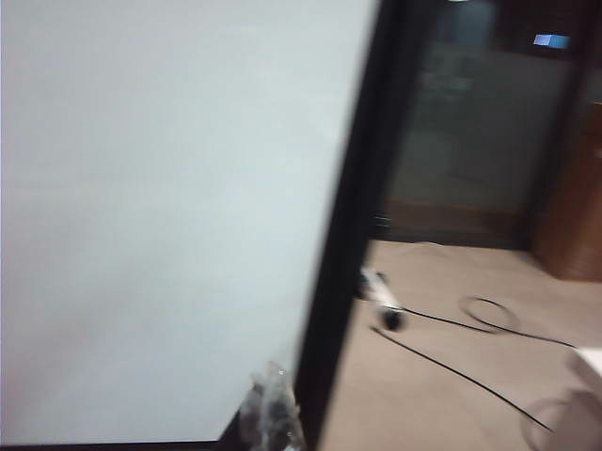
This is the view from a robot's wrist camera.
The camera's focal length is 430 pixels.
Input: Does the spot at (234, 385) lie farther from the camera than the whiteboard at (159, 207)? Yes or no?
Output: Yes
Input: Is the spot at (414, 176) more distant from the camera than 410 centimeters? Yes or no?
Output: No
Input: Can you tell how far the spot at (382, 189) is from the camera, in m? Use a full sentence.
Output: The camera is separated from the spot at (382, 189) by 0.299 meters.
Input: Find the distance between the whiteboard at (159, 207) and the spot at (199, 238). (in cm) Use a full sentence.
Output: The spot at (199, 238) lies at a distance from the whiteboard at (159, 207) of about 3.5 centimeters.
